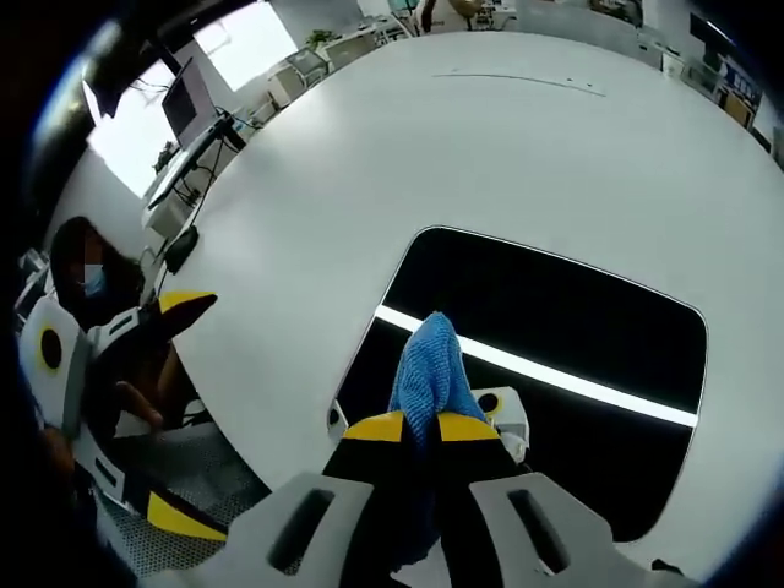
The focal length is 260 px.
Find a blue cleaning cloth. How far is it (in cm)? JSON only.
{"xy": [431, 382], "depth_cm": 10.5}
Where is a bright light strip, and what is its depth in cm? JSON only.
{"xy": [472, 348], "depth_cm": 13.9}
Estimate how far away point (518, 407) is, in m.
0.12
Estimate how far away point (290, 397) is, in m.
0.16
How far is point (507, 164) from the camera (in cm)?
19.4
